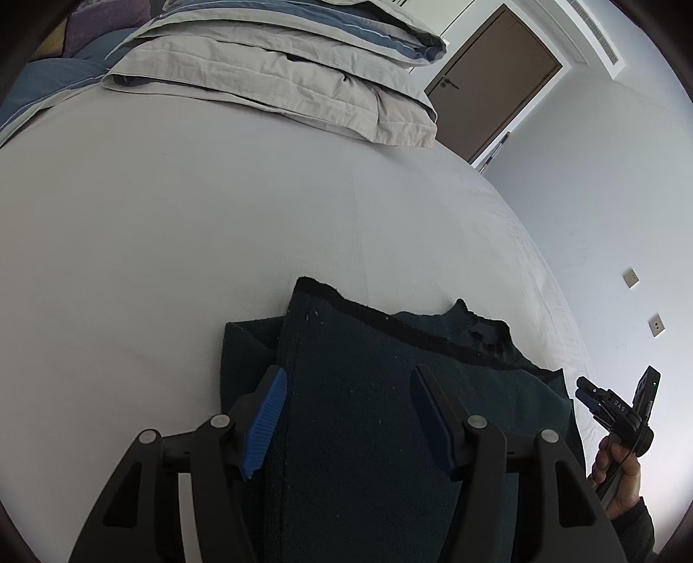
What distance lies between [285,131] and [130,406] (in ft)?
1.357

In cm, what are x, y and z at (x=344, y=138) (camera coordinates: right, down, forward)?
(-0.3, -31.0, 44.9)

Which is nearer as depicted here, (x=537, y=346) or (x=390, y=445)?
(x=390, y=445)

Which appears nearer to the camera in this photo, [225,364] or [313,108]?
[225,364]

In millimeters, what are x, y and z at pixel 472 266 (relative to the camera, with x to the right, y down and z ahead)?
(206, -55, 402)

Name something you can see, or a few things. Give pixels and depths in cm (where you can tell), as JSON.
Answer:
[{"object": "brown door", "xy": [494, 82]}, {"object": "dark green knitted garment", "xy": [368, 389], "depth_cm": 15.9}, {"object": "white bed sheet", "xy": [216, 216], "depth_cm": 19.9}]

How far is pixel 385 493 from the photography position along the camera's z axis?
0.406ft

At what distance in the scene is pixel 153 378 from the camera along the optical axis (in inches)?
4.51

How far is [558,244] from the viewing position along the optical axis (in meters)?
1.408

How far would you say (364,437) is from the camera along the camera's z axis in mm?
140

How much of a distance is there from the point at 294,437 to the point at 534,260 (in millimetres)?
899

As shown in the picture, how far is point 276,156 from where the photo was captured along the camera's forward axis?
0.974ft

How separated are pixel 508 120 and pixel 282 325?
298.4cm

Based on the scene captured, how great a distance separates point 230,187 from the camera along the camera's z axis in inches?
8.89

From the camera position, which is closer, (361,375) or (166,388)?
(166,388)

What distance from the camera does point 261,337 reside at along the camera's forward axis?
15.2cm

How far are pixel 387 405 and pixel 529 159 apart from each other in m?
2.597

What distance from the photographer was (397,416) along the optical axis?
0.518 ft
